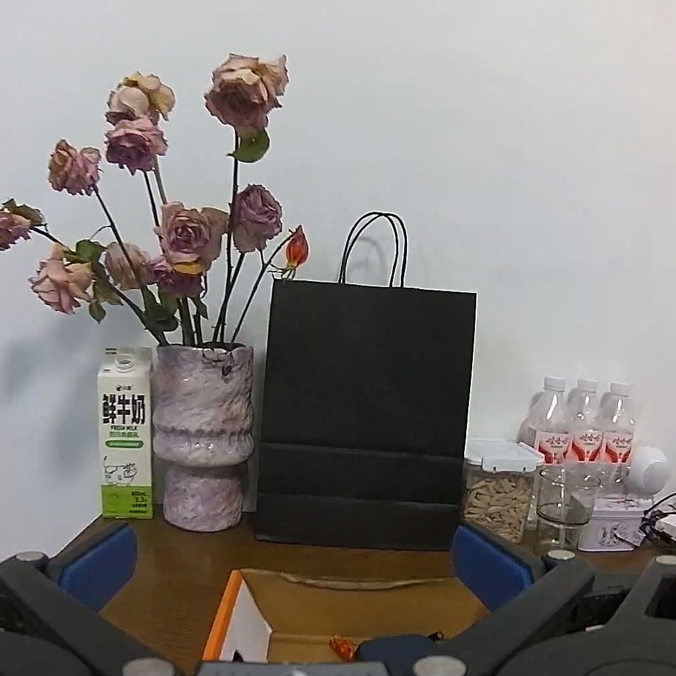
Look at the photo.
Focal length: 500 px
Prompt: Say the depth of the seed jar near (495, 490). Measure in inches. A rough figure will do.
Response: It's about 24 inches away.

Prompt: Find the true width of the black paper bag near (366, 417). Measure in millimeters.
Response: I'd estimate 253 millimeters.

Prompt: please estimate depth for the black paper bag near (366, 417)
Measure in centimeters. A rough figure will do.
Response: The depth is 60 centimeters.

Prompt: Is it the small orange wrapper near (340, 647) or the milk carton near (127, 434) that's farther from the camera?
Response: The farther one is the milk carton.

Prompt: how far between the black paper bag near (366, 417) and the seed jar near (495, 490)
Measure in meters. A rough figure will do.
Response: Estimated: 0.20 meters.

